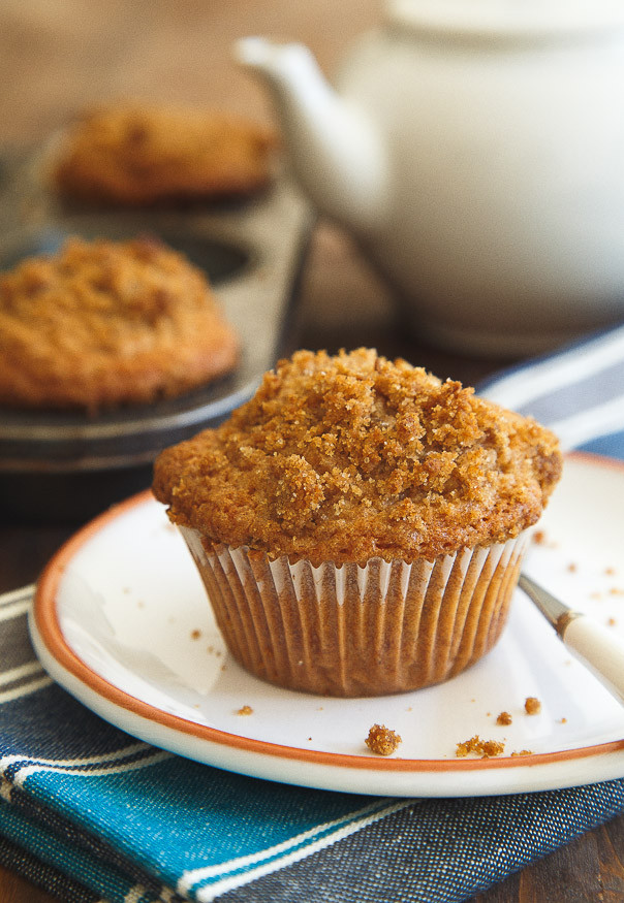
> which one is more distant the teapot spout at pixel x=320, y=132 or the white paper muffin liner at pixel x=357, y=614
The teapot spout
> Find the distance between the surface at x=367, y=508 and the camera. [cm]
34.5 cm
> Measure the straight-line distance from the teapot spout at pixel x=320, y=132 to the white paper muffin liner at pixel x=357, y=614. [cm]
23.4 cm
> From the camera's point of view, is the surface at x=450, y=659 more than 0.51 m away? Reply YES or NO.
NO
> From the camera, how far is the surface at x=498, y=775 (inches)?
12.4 in
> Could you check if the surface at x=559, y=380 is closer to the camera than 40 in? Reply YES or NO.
YES
